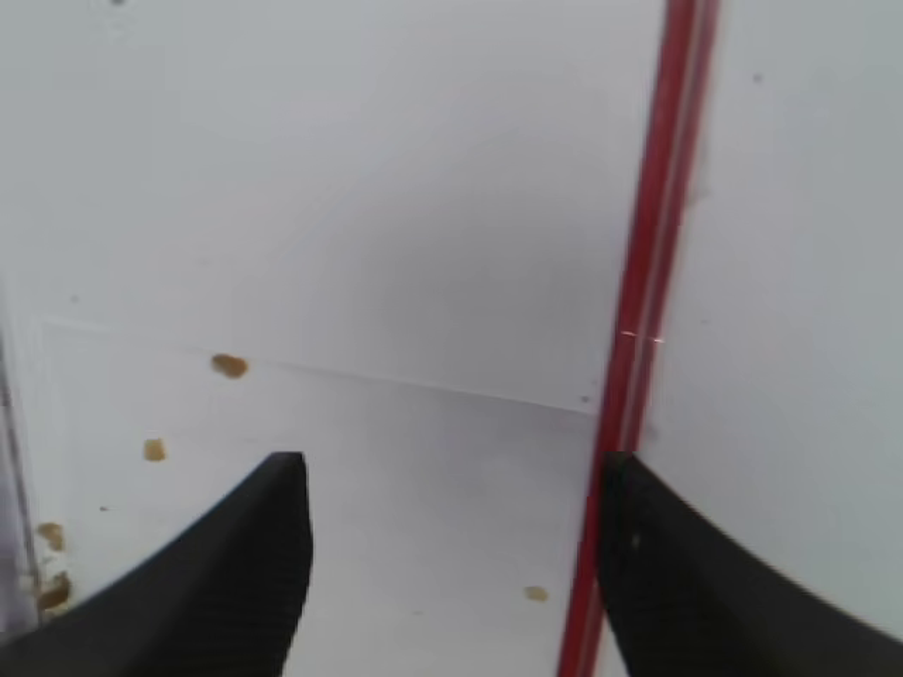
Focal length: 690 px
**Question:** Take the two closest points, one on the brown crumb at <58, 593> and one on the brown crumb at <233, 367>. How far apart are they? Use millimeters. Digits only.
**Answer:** 85

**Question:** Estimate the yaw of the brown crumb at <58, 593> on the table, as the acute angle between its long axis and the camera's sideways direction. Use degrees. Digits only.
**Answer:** 46

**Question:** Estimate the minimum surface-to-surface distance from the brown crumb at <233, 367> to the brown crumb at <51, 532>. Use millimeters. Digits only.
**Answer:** 71

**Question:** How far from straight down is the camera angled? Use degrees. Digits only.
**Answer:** 22

